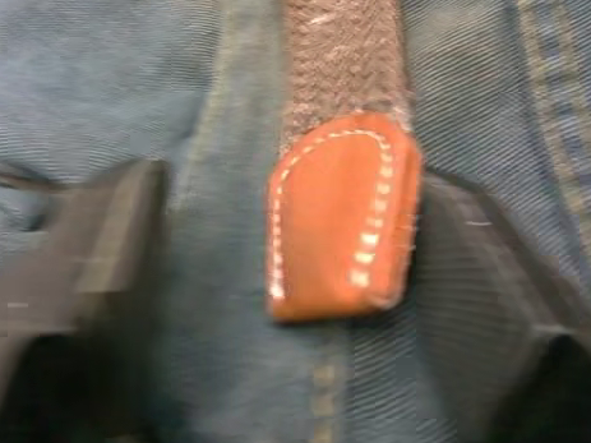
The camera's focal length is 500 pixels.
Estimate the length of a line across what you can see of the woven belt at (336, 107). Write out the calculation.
Actual size: about 2.5 cm
Opposite edges: (286, 108), (409, 107)
Size in the image = sqrt((409 - 286)^2 + (108 - 107)^2) = 123 px
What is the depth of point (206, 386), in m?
0.087
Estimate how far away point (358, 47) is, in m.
0.096
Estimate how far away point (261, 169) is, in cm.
10.0
